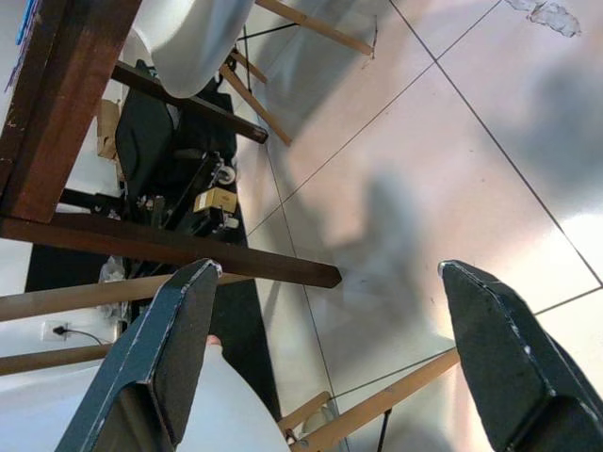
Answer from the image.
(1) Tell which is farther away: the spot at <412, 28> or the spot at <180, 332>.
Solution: the spot at <412, 28>
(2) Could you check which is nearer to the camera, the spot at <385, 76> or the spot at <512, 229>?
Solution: the spot at <512, 229>
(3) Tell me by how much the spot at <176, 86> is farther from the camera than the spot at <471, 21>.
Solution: ~12.6 cm
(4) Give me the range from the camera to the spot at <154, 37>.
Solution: ~95.0 cm
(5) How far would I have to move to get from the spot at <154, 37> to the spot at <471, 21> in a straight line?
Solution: ~74.0 cm
